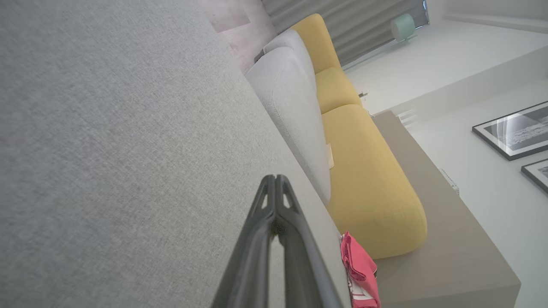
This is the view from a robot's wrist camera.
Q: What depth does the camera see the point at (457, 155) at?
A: It's 57.8 in away.
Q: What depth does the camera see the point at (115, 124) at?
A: It's 5.7 in away.
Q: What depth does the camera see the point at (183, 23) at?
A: It's 10.4 in away.
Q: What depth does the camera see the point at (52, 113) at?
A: It's 4.5 in away.
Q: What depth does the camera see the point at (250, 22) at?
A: It's 81.3 in away.
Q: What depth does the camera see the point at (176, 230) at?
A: It's 6.4 in away.
